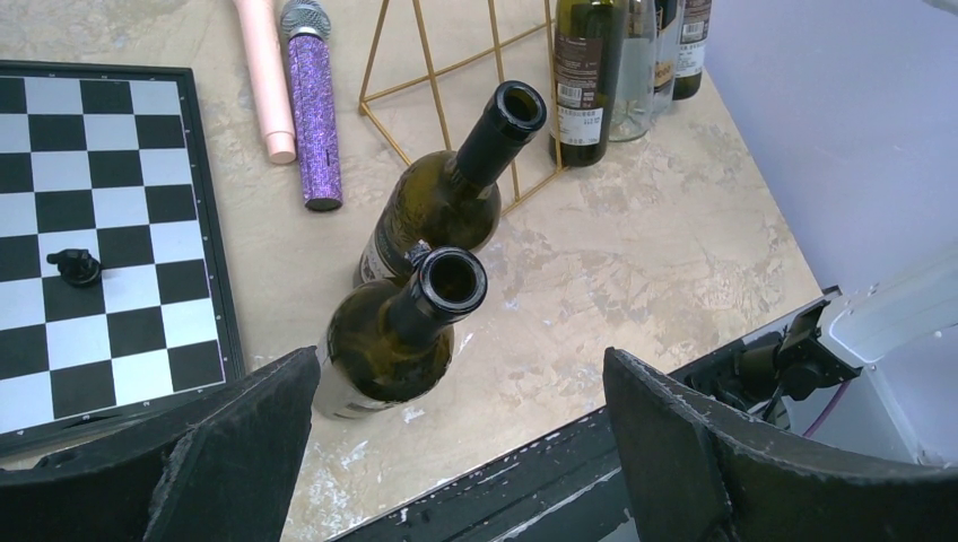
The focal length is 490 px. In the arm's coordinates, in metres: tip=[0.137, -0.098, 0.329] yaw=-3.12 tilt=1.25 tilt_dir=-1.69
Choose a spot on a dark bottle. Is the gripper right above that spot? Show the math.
Dark bottle: at (390, 340)
Spot straight below the gripper: (369, 406)
Error right in the image ≈ 0.001 m
Error up in the image ≈ 0.029 m
Image right, in the arm's axes = (cos(yaw), sin(yaw)) = (cos(-3.12), sin(-3.12)) = (-1.000, -0.022)
Image up, in the arm's axes = (-sin(yaw), cos(yaw)) = (0.022, -1.000)
Move = error right × image right + error up × image up = 0.001 × (-1.000, -0.022) + 0.029 × (0.022, -1.000) = (0.000, -0.029) m
Goal = tip + move = (0.137, -0.098) + (0.000, -0.029) = (0.137, -0.127) m
Length of the move = √(0.000² + (-0.029)²) = 0.029 m
Lined up (within 0.02 m)? 0.029 ≥ 0.02, so no
